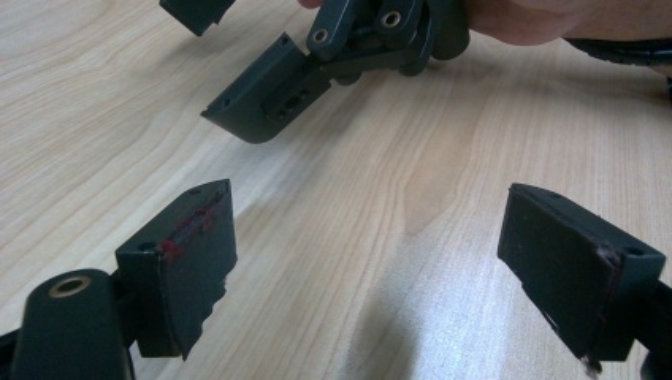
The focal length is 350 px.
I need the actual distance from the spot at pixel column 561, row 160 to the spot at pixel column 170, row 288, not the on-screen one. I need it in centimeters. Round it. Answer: 20
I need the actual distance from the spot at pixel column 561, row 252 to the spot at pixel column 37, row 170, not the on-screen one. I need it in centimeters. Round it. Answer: 18
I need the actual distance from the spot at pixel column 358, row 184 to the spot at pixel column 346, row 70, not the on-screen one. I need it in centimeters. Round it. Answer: 6
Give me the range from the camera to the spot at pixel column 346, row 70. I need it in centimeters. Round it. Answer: 11
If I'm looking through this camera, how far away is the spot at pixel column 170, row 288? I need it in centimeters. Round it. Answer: 6
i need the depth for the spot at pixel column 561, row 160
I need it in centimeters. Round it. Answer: 19
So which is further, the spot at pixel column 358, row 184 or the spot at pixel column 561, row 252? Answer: spot at pixel column 358, row 184
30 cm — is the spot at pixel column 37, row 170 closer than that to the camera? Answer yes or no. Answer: yes
